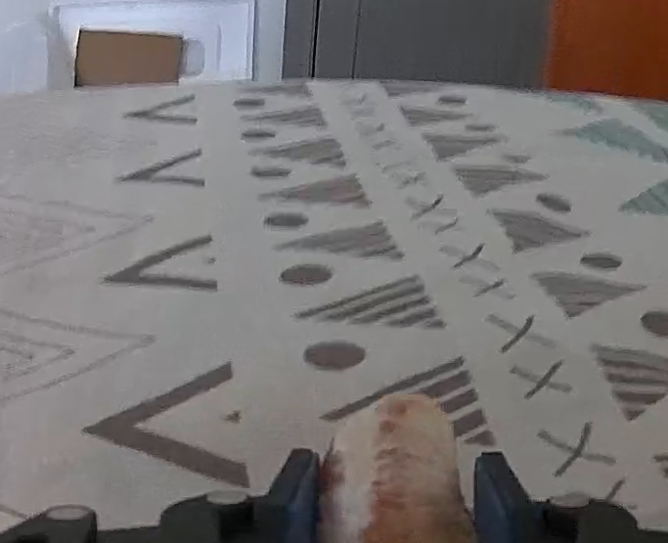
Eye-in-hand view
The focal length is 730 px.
Operator: Can you tell how far point (473, 419) is from the camera? Answer in a sentence.
Robot: Point (473, 419) sits about 20.4 cm away.
Operator: Let me know the depth of point (257, 121). Tell me briefly.
Robot: Somewhere near 38.8 cm.
Operator: dist point (110, 23) to point (409, 273)? Tell me briefly.
Robot: Straight line: 144.0 cm.
Operator: how far is it point (647, 421) to point (313, 71)
Tell me briefly.
Robot: Looks like 151.1 cm.
Operator: Tell me the distance between the camera and point (313, 71). Tell me briefly.
Robot: About 162.4 cm from the camera.
Operator: Check whether the distance from the camera to point (647, 421) is below 10 cm. (Y/N)
Robot: N
Operator: How far away from the viewer does point (409, 273) sit? Tell me briefly.
Robot: Depth: 26.3 cm.
Operator: Please determine whether point (110, 23) is closer to the camera than point (90, 538). (Y/N)
Robot: N
